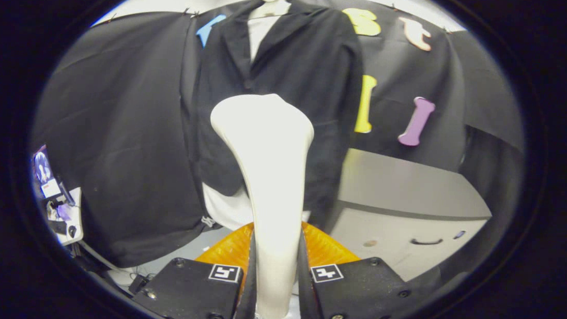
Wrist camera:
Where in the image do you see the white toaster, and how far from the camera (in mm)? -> No white toaster in view, so I can't say.
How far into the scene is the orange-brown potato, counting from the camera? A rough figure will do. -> No orange-brown potato in view, so I can't say.
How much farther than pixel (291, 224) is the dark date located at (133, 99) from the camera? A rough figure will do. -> I don't see a dark date.
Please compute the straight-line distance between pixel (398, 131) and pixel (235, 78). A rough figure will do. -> 788 mm
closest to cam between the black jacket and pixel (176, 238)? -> the black jacket
